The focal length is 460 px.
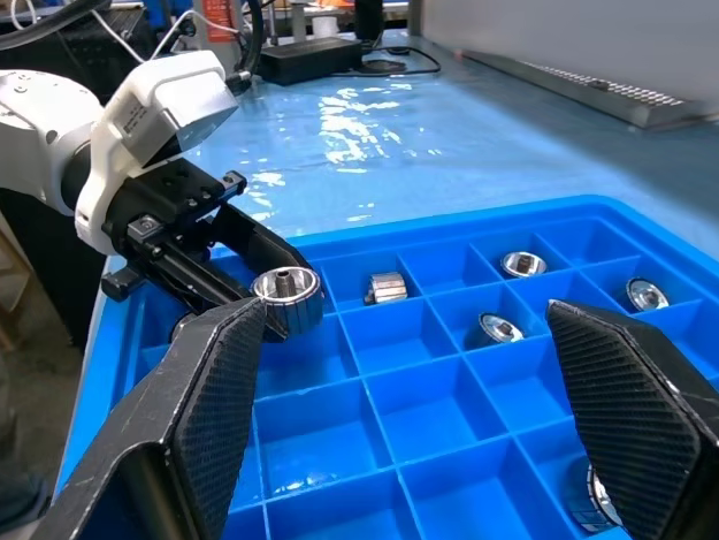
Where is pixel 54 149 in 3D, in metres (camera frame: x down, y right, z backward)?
(-0.061, -0.154, -0.223)

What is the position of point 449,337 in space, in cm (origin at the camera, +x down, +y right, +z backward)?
(3.7, 4.8, -24.5)

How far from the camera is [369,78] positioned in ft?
2.829

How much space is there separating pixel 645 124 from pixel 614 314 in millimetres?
695

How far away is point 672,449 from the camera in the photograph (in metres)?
0.065

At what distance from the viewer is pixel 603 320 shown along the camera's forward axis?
0.085 metres

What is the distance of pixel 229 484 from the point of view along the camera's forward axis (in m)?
0.075

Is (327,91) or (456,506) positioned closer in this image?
(456,506)

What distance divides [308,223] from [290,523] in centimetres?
27.4

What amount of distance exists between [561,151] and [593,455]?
55.3cm

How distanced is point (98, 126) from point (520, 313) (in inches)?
9.44

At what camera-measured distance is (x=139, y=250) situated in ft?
0.674

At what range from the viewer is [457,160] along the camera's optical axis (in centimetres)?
54.0

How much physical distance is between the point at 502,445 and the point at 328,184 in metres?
0.347

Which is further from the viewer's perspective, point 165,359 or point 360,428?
point 360,428

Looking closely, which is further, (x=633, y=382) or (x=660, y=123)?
(x=660, y=123)

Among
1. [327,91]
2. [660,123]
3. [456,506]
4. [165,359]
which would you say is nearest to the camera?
[165,359]

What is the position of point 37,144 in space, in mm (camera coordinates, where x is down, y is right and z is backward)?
(-63, -162, -222)

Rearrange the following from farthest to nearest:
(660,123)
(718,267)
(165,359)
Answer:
(660,123), (718,267), (165,359)

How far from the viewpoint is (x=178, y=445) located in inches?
2.34

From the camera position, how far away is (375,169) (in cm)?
51.7

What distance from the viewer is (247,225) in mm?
248

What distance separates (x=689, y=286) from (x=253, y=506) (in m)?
0.273
